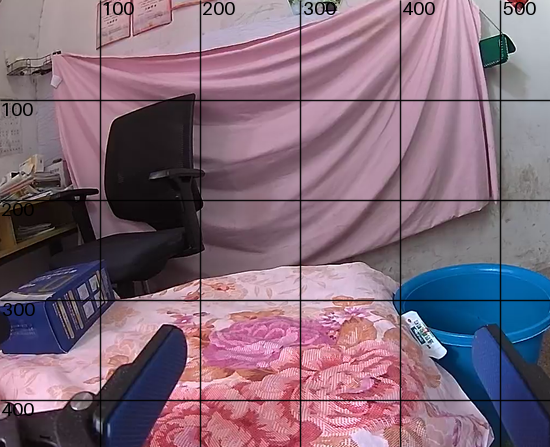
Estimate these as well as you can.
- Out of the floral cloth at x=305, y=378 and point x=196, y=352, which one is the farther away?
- Point x=196, y=352.
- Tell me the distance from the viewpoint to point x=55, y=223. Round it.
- 1.16 meters.
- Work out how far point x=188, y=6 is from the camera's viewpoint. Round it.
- 1.24 meters.
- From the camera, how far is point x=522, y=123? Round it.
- 1.21 meters.
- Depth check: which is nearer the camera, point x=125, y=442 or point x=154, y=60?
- Point x=125, y=442.
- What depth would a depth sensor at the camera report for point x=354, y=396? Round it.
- 0.22 meters.
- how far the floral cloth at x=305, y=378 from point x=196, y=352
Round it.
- 0.12 meters.
